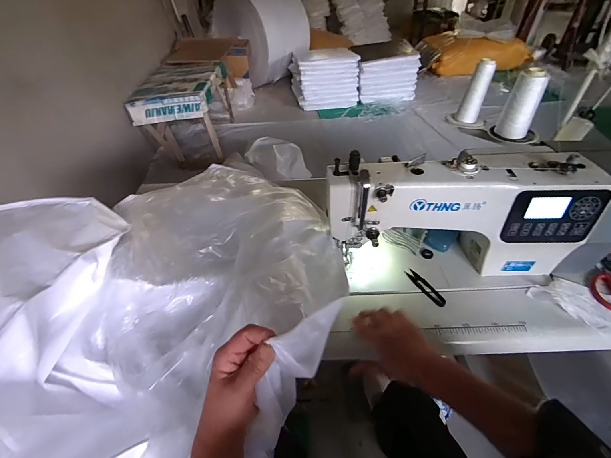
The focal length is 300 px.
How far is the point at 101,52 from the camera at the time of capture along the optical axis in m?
2.100

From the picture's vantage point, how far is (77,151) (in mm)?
1923

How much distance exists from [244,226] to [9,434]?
449 millimetres

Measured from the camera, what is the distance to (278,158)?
204.5 cm

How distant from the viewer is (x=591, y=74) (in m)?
0.707

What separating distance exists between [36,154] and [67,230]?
1.636 m

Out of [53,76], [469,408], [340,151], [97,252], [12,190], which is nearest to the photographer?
[469,408]

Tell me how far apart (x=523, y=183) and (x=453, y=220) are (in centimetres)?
11.7

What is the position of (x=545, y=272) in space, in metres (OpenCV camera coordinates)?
(0.493, 0.089, 0.625)

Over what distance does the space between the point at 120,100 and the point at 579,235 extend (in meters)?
2.703

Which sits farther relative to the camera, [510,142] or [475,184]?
[510,142]

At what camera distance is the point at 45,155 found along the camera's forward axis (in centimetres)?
173.5

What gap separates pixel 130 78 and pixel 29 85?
2.552 ft

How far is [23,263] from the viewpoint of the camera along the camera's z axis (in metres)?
0.464

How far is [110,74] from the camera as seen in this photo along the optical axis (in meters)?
2.177

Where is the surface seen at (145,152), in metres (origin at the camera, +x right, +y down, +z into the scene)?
(-1.239, -0.594, 2.361)

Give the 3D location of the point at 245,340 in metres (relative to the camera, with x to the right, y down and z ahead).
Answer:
(-0.065, 0.119, 0.328)

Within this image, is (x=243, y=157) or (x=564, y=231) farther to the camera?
(x=243, y=157)

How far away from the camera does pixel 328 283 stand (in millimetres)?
518

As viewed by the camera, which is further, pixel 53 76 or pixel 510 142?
pixel 53 76

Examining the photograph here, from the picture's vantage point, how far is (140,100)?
2.075 meters

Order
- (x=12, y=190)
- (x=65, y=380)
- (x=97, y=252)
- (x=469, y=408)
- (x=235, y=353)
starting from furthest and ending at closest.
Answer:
(x=12, y=190)
(x=97, y=252)
(x=65, y=380)
(x=469, y=408)
(x=235, y=353)

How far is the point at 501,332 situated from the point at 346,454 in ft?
2.593
